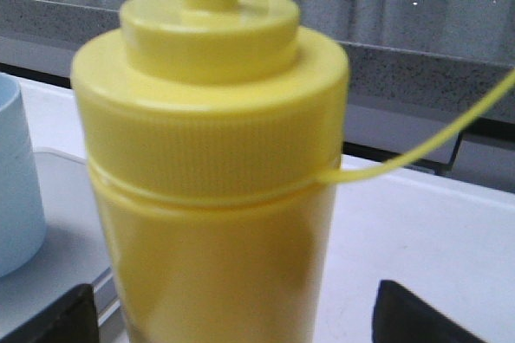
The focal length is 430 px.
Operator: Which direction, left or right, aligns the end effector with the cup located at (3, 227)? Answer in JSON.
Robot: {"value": "left"}
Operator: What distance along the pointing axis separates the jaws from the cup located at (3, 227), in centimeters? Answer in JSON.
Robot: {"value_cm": 8.0}
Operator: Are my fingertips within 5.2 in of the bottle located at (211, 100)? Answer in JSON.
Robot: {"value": true}
